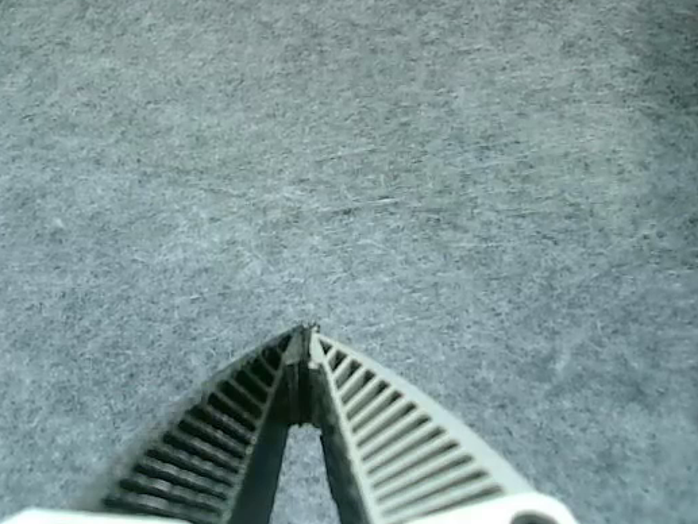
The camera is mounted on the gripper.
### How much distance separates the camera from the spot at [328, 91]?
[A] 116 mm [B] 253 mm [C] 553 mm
[B]

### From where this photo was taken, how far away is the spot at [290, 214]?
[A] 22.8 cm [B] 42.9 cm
[A]

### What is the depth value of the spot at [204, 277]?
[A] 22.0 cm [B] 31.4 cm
[A]

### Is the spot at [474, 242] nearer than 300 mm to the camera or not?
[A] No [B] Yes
[B]

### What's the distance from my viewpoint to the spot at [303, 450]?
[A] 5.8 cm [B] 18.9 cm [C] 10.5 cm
[B]

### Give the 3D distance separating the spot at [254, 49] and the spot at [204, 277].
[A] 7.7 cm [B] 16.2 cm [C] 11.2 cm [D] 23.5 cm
[C]

